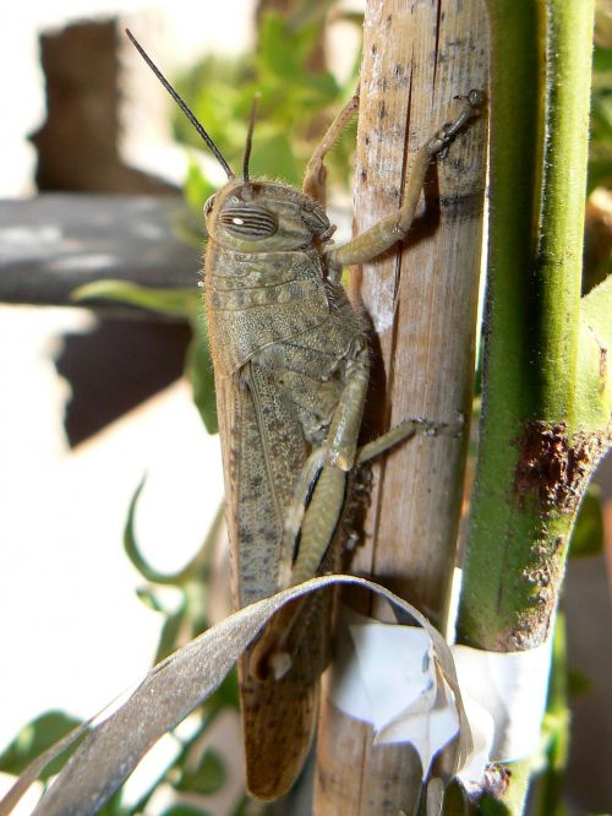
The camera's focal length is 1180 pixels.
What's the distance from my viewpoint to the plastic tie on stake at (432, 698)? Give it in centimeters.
8.6 centimeters
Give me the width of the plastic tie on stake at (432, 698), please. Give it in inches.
0.4 inches
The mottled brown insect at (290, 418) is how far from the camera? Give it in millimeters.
114 millimeters
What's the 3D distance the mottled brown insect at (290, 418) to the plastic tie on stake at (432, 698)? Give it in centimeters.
3.6 centimeters
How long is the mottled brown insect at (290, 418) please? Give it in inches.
2.5 inches
